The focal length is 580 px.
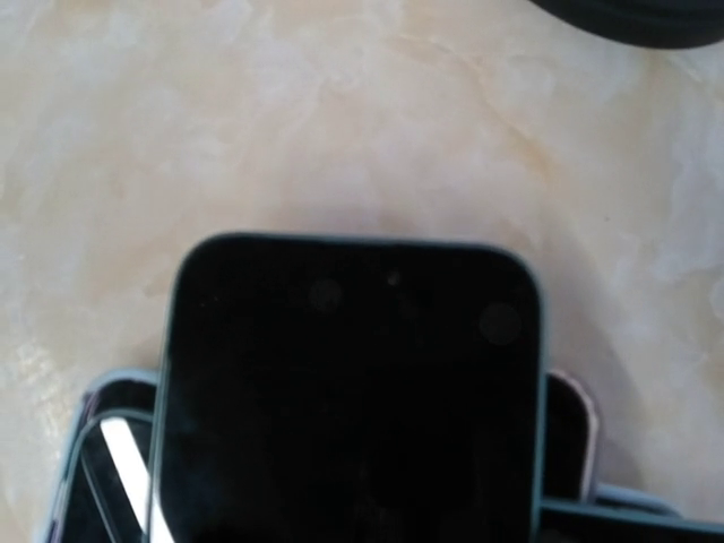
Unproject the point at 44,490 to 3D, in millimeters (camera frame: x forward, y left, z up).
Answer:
(135, 82, -57)

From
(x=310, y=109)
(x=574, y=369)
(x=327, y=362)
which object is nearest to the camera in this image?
(x=327, y=362)

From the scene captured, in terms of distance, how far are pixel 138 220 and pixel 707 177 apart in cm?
16.1

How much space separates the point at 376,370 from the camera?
0.10 metres

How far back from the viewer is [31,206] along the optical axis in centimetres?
15.5

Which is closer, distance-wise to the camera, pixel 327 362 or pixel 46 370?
pixel 327 362

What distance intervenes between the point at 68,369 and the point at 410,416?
9.8 cm

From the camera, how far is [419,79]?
6.27 inches

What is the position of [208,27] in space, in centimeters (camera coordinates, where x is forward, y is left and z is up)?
(16.7, 4.5, 7.5)

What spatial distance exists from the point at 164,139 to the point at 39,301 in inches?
2.26

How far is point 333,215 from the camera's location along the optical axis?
0.492ft

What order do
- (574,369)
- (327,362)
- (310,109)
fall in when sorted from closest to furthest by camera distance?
(327,362) < (574,369) < (310,109)

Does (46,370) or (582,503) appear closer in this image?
(582,503)

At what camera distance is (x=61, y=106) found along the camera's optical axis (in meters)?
0.16

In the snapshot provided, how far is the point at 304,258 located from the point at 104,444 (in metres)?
0.06

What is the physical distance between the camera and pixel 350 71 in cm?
16.1

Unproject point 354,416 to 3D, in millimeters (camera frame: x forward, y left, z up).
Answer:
(95, 0, -24)

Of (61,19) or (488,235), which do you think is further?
(61,19)

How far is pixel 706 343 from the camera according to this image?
0.452 feet

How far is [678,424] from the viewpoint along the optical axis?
13.3 cm

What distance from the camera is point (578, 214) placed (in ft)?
0.48

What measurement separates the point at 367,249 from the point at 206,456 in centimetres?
4.7

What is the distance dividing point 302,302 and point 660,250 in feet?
0.33
